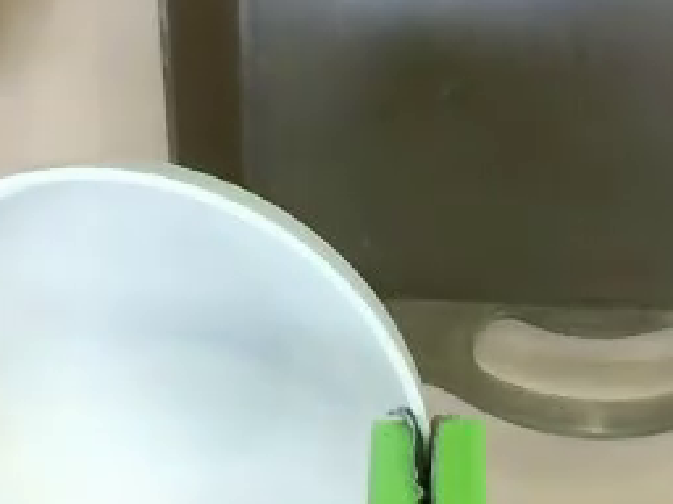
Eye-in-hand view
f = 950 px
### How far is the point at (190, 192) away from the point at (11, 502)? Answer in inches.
Close to 3.3 in.

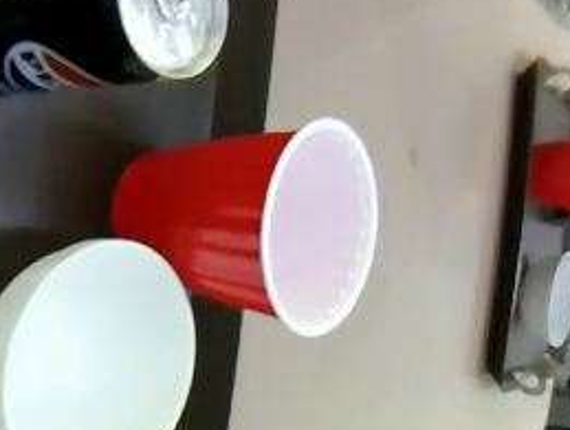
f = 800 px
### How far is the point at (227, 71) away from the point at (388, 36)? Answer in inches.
Close to 8.5 in.

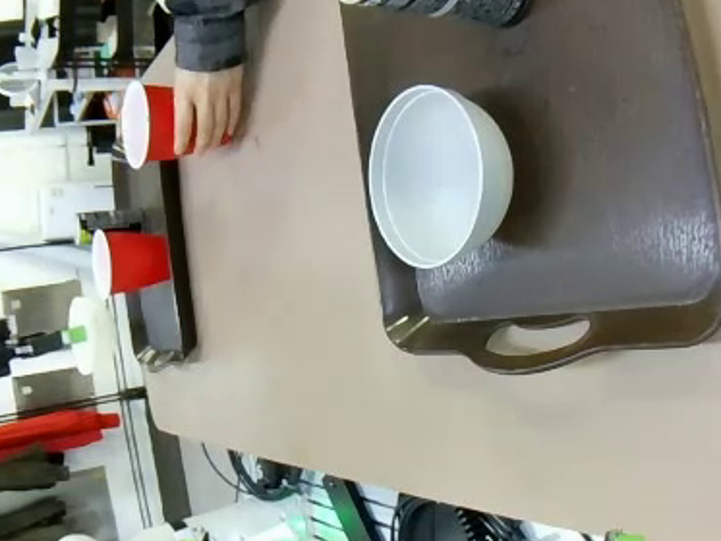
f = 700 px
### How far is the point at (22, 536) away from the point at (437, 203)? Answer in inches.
Close to 172.6 in.

